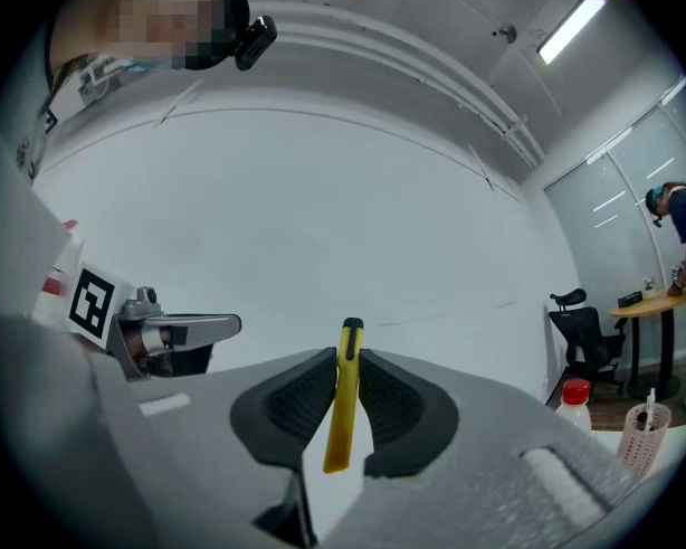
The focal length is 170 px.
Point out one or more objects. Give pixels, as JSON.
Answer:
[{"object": "slim yellow utility knife", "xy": [344, 428]}]

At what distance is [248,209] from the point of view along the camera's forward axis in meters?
0.500

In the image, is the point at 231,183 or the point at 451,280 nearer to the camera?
the point at 231,183

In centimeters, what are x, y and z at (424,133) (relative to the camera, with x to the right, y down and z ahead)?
(65.7, -115.4, 104.7)

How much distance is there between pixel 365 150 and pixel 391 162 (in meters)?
0.146

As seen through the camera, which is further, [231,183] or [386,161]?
[386,161]

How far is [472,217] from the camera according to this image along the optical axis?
2.682 feet

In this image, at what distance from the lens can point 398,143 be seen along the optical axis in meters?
0.826

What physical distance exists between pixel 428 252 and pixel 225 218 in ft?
2.492

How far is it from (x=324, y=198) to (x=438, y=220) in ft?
1.775

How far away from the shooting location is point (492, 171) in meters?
1.239

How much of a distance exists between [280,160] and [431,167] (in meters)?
0.860

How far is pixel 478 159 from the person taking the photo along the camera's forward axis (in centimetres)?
116.1

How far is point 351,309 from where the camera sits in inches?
19.70

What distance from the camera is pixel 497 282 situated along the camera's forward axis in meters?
0.734

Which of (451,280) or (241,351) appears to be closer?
(241,351)

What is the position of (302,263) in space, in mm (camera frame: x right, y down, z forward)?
(-123, -33, 501)

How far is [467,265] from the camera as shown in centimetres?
69.1
